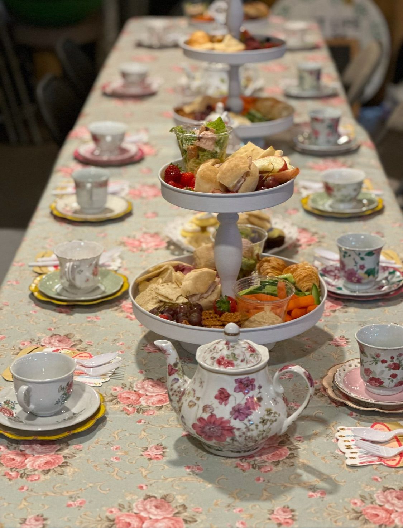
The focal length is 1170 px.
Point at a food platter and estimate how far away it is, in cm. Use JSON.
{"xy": [212, 334], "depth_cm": 176.4}
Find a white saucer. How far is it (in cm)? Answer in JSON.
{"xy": [104, 215], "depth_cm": 237.4}
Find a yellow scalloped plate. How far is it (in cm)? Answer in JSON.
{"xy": [84, 303], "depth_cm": 201.6}
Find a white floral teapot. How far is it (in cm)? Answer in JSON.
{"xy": [231, 395], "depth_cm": 157.9}
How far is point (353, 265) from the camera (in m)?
2.041
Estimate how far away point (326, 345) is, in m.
1.885
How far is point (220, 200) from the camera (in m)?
1.740
